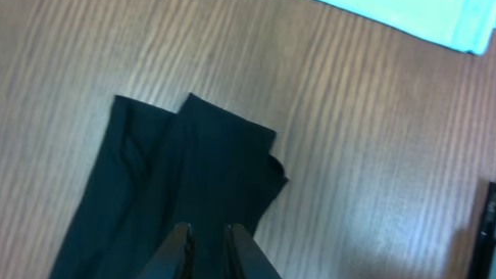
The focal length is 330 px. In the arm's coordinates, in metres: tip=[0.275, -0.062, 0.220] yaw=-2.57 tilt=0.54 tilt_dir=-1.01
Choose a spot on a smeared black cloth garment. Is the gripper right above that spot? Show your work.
Smeared black cloth garment: at (187, 170)
Where the gripper would land: (207, 182)
Gap right in the image ~ -0.019 m
Gap up in the image ~ 0.012 m
Image right, in the arm's axes = (cos(yaw), sin(yaw)) = (cos(-2.57), sin(-2.57)) = (-0.841, -0.541)
Image up, in the arm's axes = (-sin(yaw), cos(yaw)) = (0.541, -0.841)
Move = gap right * image right + gap up * image up = -0.019 * (-0.841, -0.541) + 0.012 * (0.541, -0.841) = (0.022, 0.000) m
Target = tip + move = (0.275, -0.062) + (0.022, 0.000) = (0.297, -0.062) m
Length of the move = sqrt(0.022**2 + 0.000**2) = 0.022 m
Lined up (within 0.02 m)? 0.022 >= 0.02, so no
